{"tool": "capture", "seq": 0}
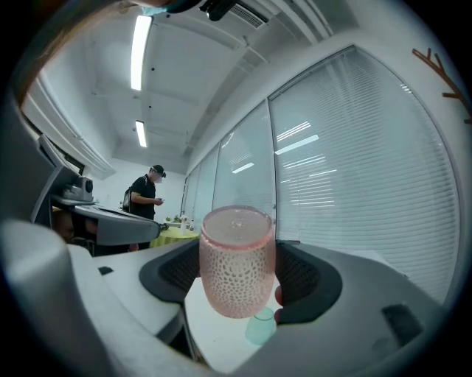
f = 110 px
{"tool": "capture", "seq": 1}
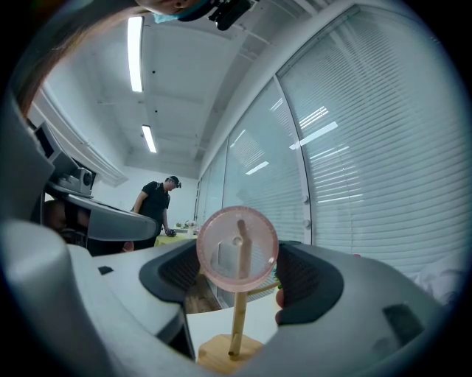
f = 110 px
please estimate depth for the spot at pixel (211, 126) Roughly 268 centimetres
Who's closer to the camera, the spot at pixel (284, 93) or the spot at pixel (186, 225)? The spot at pixel (284, 93)
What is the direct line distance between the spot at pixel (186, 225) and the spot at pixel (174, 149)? Roughly 277 centimetres
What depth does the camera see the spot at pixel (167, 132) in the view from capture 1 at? Roughly 274 centimetres
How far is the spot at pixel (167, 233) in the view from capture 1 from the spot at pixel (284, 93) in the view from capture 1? Roughly 209 centimetres
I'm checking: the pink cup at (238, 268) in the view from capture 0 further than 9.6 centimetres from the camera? No
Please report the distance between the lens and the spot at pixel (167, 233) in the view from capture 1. Roughly 141 centimetres
